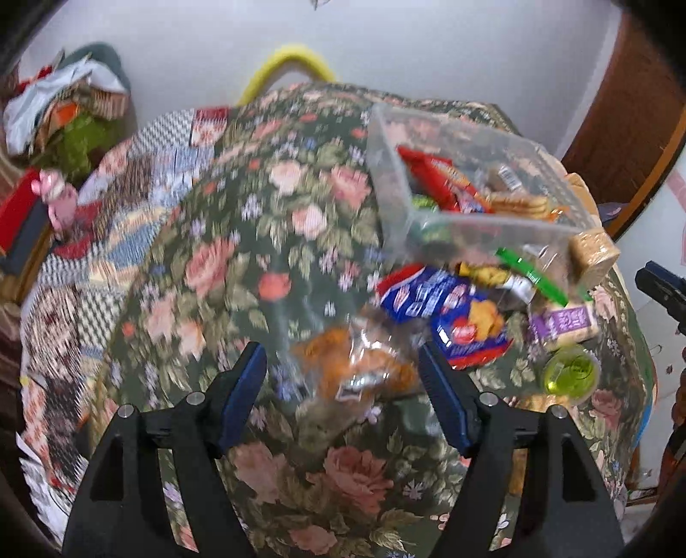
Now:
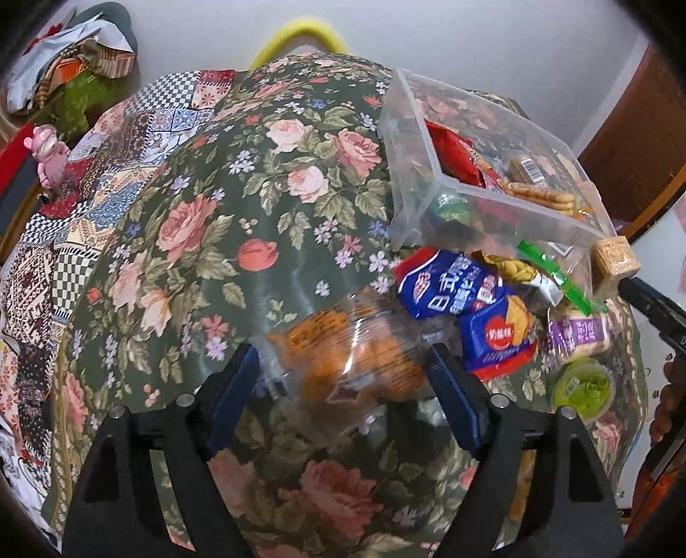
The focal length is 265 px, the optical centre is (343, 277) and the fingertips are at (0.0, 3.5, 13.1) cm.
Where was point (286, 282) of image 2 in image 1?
[299, 306]
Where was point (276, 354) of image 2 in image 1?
[296, 365]
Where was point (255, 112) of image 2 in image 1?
[255, 156]
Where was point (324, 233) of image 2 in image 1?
[327, 262]
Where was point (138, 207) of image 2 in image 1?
[160, 250]
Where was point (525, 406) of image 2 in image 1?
[513, 400]
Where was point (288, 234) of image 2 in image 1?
[298, 266]
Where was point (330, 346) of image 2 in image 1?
[335, 356]
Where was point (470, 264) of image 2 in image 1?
[447, 275]
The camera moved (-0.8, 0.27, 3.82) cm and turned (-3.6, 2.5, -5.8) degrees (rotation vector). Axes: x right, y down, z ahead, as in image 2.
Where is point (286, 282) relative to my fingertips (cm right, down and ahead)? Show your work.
Same point in image 1: (299, 306)
Lens distortion: small
Without the rotation = (299, 306) rotated by (3.6, -2.5, 5.8) degrees = (285, 284)
Shift in y = 284 - 282 = 2 px, too small to triangulate
Depth by eye ≈ 17.0 cm
Right of the camera = (x - centre x) × depth / focal length = (286 - 343) × 17.0 / 265 = -3.7 cm
Down from the camera = (y - centre y) × depth / focal length = (282 - 277) × 17.0 / 265 = 0.3 cm
Offset = (right, down, depth) - fingertips = (-3.7, 0.3, 17.0) - (0.0, 3.5, 13.1) = (-3.7, -3.2, 3.9) cm
Between the fingers? no
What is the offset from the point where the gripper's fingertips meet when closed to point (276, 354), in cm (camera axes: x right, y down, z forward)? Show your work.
Same point in image 1: (296, 365)
Lens distortion: small
Without the rotation = (296, 365) rotated by (3.6, -2.5, 5.8) degrees = (277, 342)
Shift in y = 342 - 354 = -12 px
Pixels from centre = 342 - 277 = 65 px
Depth = (focal length × move down - pixels from centre × move ahead) / shift = (265 × 0.27 - 65 × 3.82) / (-12) = (71.55 - 248.3) / (-12) = -176.75 / (-12) = 14.7 cm
Right of the camera ≈ -4.0 cm
Down from the camera ≈ 4.5 cm
Offset = (right, down, depth) - fingertips = (-4.0, 4.5, 14.7) - (0.0, 3.5, 13.1) = (-4.0, 1.0, 1.6) cm
Between the fingers? maybe
